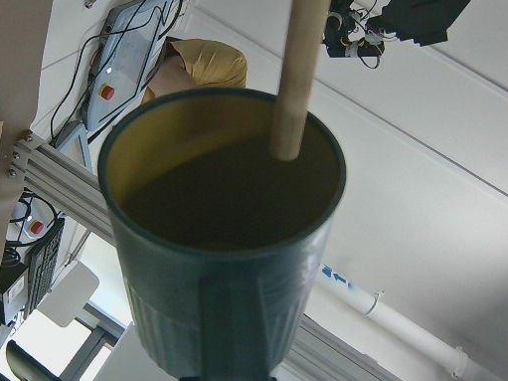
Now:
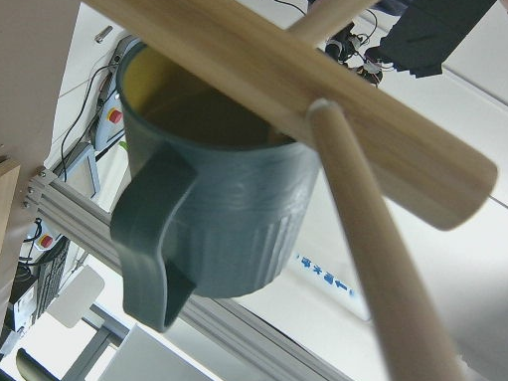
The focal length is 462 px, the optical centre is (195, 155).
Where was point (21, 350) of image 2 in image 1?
[11, 342]
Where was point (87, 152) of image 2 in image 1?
[79, 132]
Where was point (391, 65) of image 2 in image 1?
[393, 34]
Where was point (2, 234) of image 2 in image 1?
out of view
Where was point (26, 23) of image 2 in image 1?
out of view
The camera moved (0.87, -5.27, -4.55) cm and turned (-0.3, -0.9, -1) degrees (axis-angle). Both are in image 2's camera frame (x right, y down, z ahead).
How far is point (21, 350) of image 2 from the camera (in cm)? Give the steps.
Match in image 1: (11, 342)
Lens distortion: small
Without the rotation = (11, 342) rotated by (0.3, 0.9, 1) degrees = (17, 335)
Disparity in y = 335 - 350 = -15 px
Pixels from centre = 335 - 155 = 180 px
Depth = (focal length · move down - pixels from centre · move ahead) / disparity = (462 · (-5.27) - 180 · (-4.55)) / (-15) = (-2434.74 - (-819)) / (-15) = -1615.74 / (-15) = 107.7 cm
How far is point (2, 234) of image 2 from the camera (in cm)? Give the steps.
Match in image 1: out of view, so can't triangulate
Estimated depth ≈ 60.3 cm
